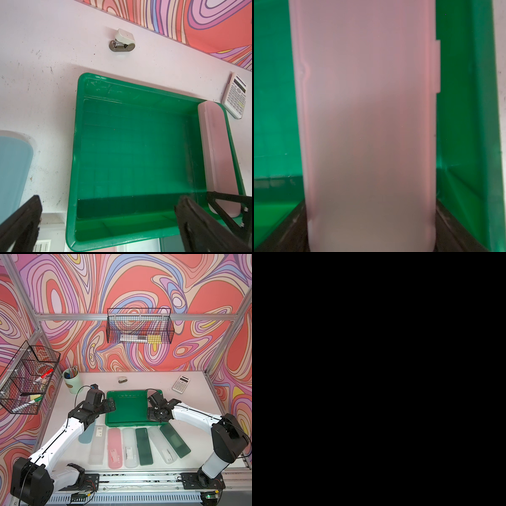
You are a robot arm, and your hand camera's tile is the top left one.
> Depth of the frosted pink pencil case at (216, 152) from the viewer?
31.8cm
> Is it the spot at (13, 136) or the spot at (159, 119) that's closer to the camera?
the spot at (13, 136)
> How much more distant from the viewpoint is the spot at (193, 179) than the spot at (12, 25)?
9.9cm
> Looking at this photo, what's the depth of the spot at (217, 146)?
32.5cm
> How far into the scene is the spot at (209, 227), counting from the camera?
7.1cm
